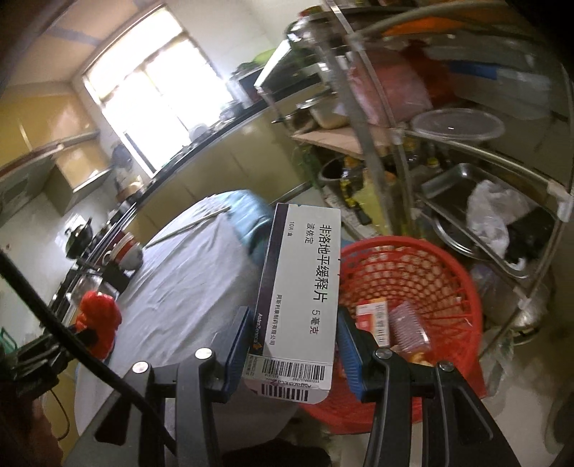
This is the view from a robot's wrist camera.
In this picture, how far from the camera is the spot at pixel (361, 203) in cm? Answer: 61cm
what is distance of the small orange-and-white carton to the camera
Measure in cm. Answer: 30cm
